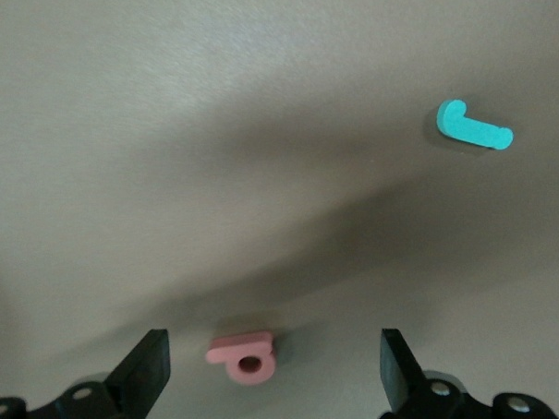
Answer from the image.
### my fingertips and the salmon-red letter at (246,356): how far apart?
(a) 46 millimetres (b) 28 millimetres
b

